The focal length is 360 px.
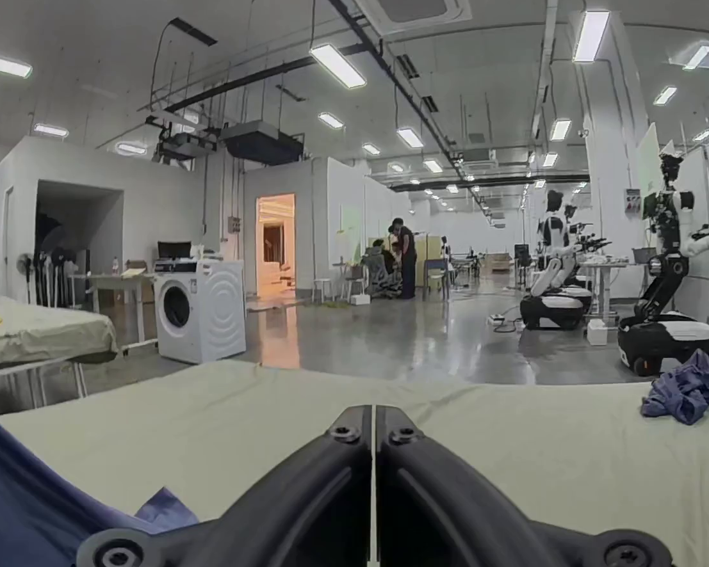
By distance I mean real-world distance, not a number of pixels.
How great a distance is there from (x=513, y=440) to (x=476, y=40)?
25.312ft

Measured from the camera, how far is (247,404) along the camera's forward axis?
0.894 metres

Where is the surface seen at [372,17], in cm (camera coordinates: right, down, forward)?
(15.7, -273.4, 309.4)

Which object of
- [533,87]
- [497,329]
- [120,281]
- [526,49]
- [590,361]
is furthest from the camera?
[533,87]

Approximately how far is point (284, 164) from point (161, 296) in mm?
6011

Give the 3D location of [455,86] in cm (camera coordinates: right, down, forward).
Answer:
(235.6, -461.6, 751.7)

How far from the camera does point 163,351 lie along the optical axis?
2.889m

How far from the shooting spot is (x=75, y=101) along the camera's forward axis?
625.7 centimetres

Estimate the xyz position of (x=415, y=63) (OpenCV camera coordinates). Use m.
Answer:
(1.303, -4.820, 6.966)

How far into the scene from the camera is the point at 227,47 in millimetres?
6139

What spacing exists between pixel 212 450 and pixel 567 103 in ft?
27.270

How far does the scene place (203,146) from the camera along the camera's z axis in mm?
7320

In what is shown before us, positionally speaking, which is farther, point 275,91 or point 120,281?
point 275,91

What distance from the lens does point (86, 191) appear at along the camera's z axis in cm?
588.9

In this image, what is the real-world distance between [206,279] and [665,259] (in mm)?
3479

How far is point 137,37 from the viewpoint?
5135mm

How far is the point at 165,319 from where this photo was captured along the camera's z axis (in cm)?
286.7

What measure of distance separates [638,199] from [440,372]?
16.131 ft

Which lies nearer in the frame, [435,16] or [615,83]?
[435,16]

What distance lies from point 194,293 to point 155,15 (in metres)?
5.626

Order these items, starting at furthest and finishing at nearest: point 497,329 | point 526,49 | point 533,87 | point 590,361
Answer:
point 533,87
point 526,49
point 497,329
point 590,361

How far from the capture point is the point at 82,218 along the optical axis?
6482 millimetres

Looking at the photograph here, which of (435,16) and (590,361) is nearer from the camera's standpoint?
(590,361)
